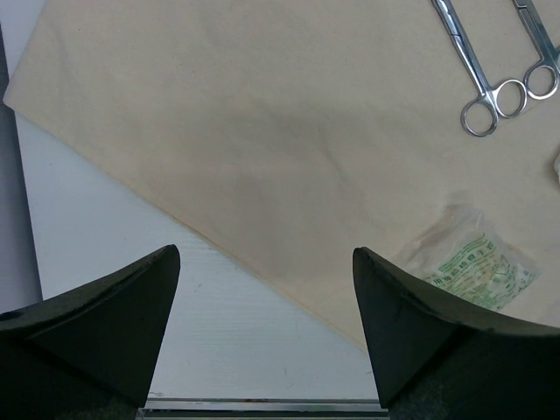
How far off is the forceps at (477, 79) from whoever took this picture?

10.6 inches

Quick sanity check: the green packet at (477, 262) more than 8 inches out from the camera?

Yep

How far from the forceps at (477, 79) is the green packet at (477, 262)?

5.8 inches

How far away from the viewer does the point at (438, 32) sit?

10.2 inches

